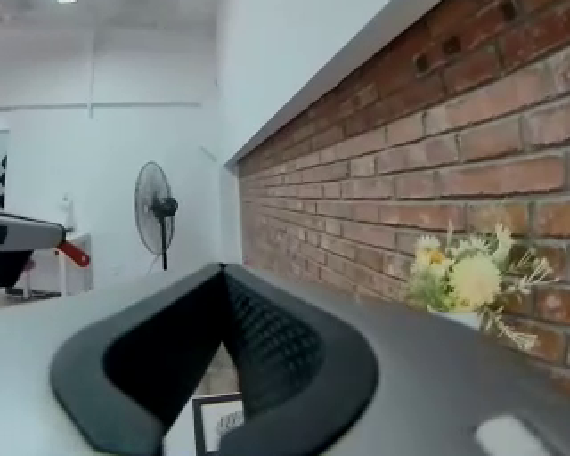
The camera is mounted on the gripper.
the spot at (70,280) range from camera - 234 cm.
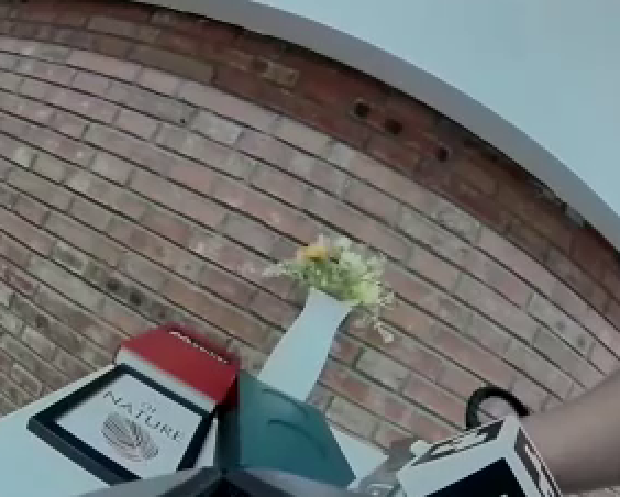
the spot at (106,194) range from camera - 66 cm.
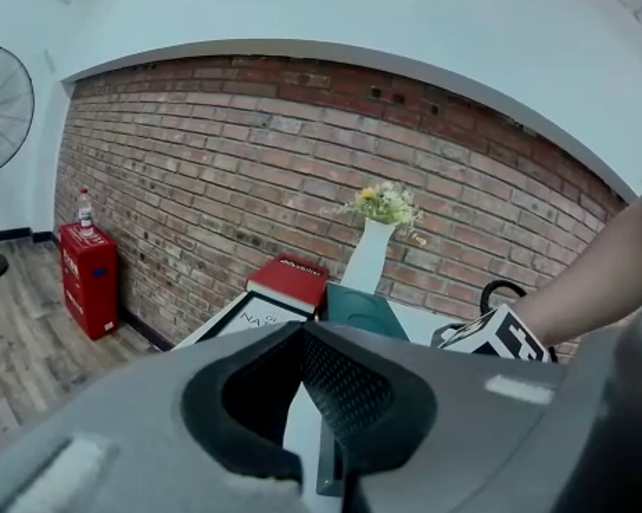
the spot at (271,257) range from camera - 71 cm.
